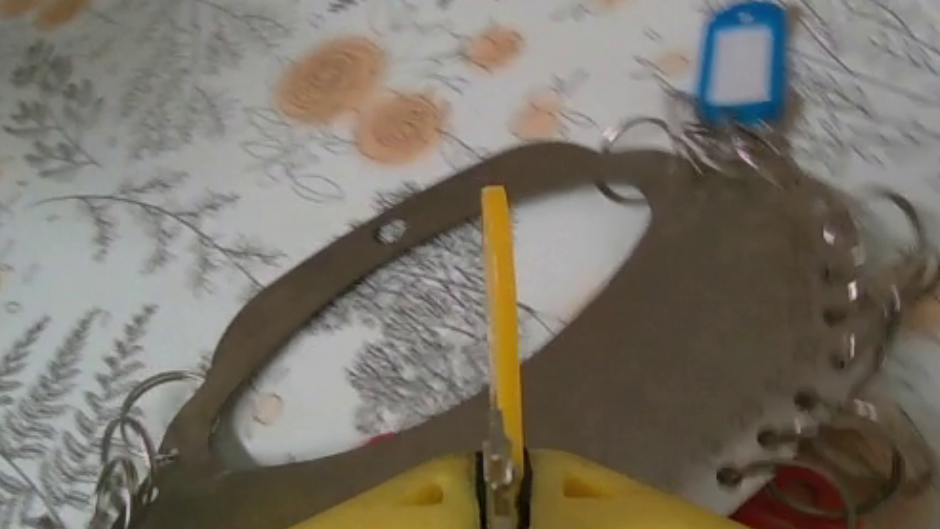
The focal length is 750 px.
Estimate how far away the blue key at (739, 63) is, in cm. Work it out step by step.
True size ≈ 2.2 cm
Edge pixels: (700, 63), (788, 63)
Size in the image = 788 − 700 = 88 px
Distance = focal length × true size ÷ size in the image = 750 × 2.2 ÷ 88 = 18.8 cm
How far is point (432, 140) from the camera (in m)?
0.219
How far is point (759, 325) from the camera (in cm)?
14.7
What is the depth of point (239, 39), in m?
0.282
